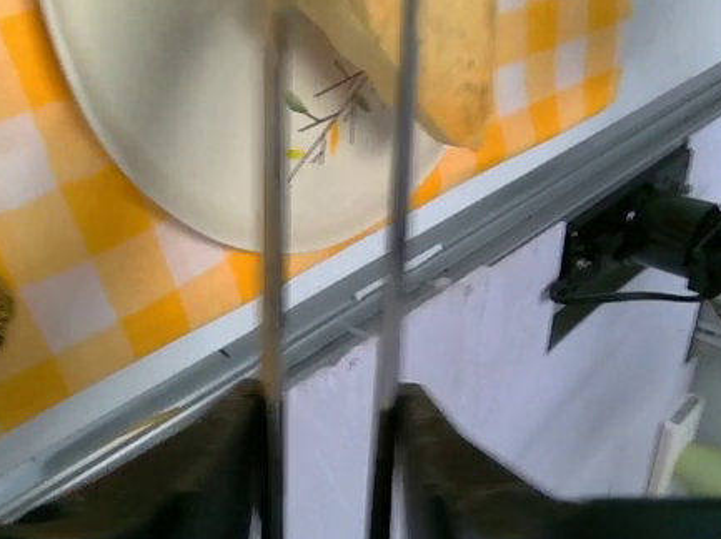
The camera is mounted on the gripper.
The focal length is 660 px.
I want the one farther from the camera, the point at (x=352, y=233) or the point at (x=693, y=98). the point at (x=693, y=98)
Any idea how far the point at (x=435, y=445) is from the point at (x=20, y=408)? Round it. 7 in
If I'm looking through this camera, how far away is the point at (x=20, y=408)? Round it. 9 in
